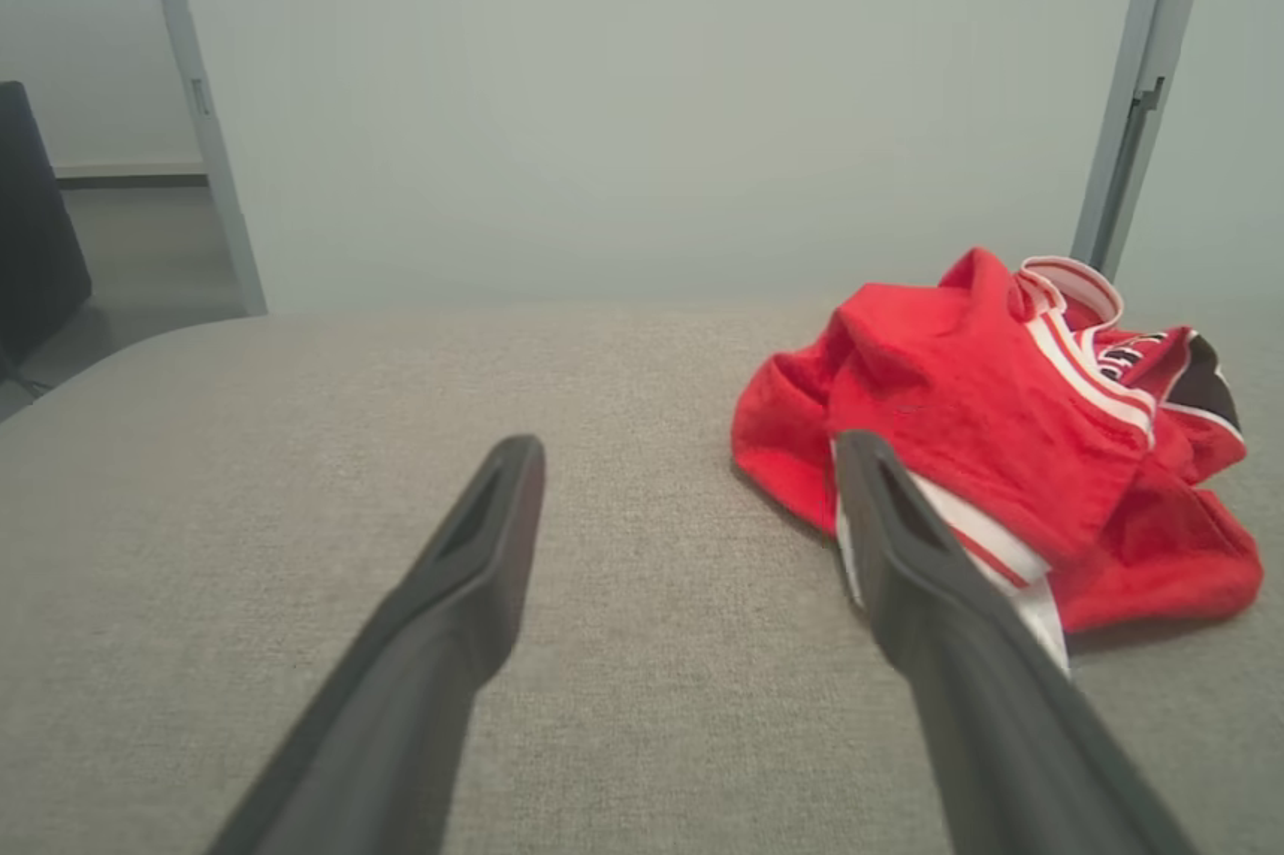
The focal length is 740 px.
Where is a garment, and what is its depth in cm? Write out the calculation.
Location: (1057, 423)
Endpoints: (827, 326), (1260, 571)
Size in the image = sqrt((1260 - 827)**2 + (571 - 326)**2) = 498 px
Actual size ~ 18.4 cm
Distance = focal length * actual size / size in the image = 740 * 18.4 / 498 = 27.3 cm
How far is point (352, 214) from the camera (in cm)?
81.1
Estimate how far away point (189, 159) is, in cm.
256.4
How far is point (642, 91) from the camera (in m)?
0.763
